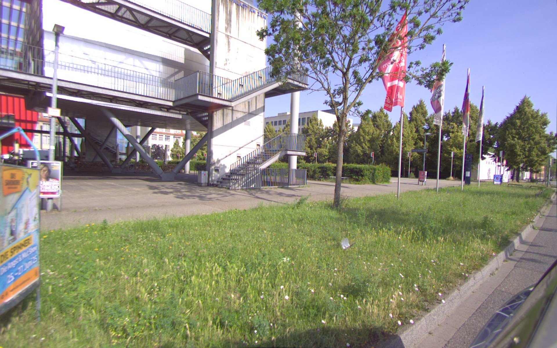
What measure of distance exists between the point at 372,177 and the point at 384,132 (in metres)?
33.2

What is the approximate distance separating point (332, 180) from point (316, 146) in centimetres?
4077

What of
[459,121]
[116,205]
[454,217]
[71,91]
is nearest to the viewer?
[454,217]

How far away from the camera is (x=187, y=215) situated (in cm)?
667

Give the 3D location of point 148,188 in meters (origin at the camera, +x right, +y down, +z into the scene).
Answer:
(-6.09, 0.82, 13.90)

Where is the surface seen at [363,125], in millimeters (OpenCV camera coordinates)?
(16073, -7981, 52346)

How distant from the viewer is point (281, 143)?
20.0m

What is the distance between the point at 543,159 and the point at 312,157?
38.2 metres

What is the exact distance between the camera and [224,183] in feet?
54.0

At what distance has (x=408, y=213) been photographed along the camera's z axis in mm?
8270

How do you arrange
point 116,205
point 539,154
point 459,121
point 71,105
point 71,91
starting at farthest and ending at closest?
1. point 459,121
2. point 539,154
3. point 71,105
4. point 71,91
5. point 116,205

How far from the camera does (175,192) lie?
42.2 ft

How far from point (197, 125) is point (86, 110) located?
22.5 ft

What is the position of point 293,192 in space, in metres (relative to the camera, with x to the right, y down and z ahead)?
(0.97, 1.11, 14.95)

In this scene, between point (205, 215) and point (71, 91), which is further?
point (71, 91)

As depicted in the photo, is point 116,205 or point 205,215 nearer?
point 205,215

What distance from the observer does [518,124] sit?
37.5m

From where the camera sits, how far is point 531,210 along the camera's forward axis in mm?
9154

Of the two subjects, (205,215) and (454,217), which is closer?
(205,215)

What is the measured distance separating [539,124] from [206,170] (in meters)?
41.9

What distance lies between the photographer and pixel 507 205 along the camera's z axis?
406 inches

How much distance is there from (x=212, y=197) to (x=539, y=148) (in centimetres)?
4383

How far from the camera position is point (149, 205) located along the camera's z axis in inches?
353
